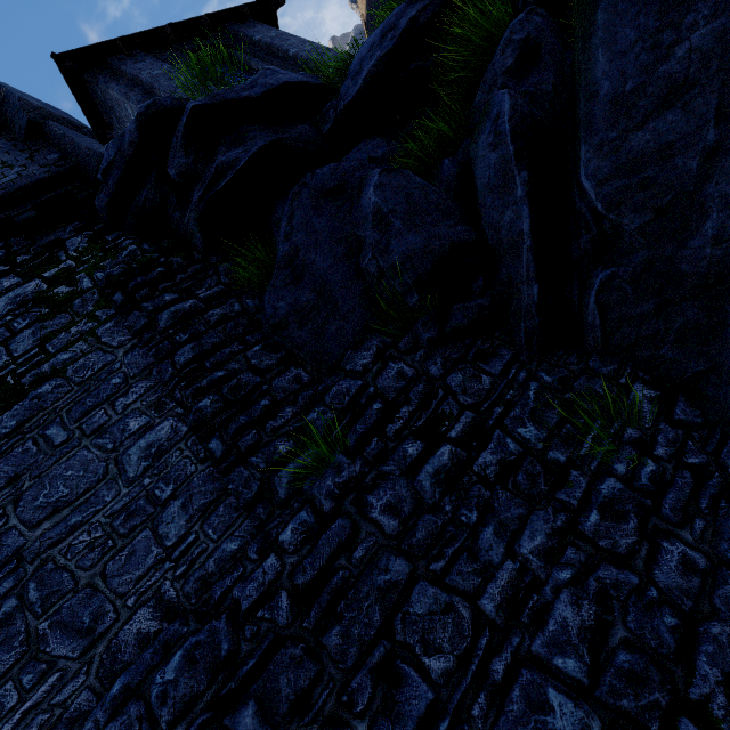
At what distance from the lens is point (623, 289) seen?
4121mm

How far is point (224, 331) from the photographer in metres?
5.18

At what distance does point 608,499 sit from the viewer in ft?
11.3

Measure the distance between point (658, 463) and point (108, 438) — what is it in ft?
19.9

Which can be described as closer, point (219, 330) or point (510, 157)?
point (510, 157)

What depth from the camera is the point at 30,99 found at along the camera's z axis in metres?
7.43

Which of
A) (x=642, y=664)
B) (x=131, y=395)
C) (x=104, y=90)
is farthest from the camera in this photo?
(x=104, y=90)

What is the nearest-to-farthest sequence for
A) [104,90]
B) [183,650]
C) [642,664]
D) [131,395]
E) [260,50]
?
[642,664] < [183,650] < [131,395] < [104,90] < [260,50]

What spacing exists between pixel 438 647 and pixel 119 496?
3613mm

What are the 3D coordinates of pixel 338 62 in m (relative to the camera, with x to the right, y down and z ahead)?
(-0.47, -5.33, 6.43)

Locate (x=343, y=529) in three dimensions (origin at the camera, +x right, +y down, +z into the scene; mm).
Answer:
(-207, 1618, 3584)

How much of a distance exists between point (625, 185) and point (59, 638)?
718cm

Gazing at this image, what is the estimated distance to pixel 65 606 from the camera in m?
3.52

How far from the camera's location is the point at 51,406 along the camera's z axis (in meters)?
4.62

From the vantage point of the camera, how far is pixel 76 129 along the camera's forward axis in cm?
794

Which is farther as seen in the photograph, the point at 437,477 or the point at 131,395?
the point at 131,395

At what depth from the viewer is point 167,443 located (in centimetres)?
441

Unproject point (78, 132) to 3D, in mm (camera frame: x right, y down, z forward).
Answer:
(-5977, -4837, 7605)

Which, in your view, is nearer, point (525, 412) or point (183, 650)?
point (183, 650)

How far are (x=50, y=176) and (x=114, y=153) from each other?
5.11 ft

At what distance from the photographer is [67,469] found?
4211 mm

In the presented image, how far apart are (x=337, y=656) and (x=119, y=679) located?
190cm

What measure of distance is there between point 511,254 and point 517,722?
4.38 m
